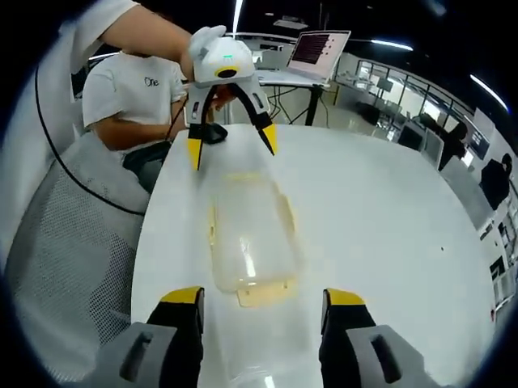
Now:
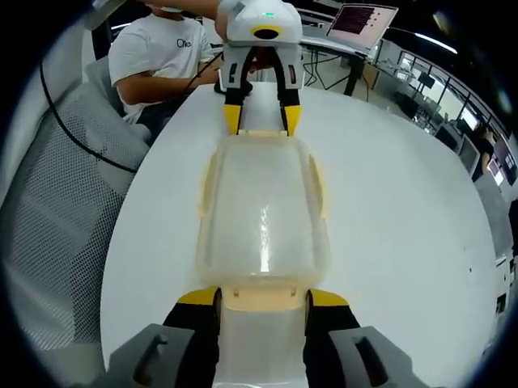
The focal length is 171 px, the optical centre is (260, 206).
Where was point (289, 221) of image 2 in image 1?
[271, 242]
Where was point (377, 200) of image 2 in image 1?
[337, 215]
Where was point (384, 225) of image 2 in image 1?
[345, 233]
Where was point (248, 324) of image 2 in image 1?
[256, 317]
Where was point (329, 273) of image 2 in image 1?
[306, 273]
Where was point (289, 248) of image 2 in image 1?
[274, 260]
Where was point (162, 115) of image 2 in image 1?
[144, 160]
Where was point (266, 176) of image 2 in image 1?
[250, 211]
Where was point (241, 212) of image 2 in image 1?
[236, 240]
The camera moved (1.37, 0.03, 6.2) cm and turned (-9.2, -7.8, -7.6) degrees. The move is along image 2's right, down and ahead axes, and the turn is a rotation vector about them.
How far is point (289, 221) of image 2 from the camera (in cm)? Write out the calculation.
Same point in image 1: (271, 242)
Lens distortion: small
Corrected for the turn = (271, 242) rotated by (9.2, 7.8, 7.6) degrees = (291, 217)
Disparity in y = 217 − 221 = -4 px, too small to triangulate
Depth by eye ≈ 15.6 cm
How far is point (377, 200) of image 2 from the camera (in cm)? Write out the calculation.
Same point in image 1: (337, 215)
Lens distortion: too large to triangulate
Depth by eye ≈ 17.4 cm
